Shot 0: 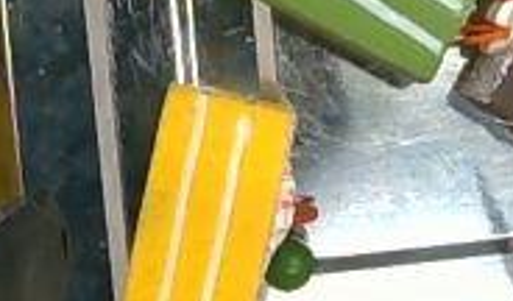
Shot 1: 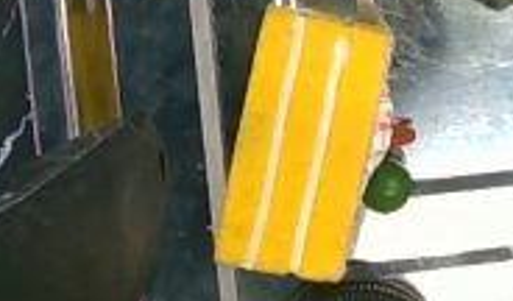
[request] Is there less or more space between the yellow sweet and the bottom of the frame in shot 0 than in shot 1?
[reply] less
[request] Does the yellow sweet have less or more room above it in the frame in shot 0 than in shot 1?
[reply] more
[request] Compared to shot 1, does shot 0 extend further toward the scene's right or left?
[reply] right
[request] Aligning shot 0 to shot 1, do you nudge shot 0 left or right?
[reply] right
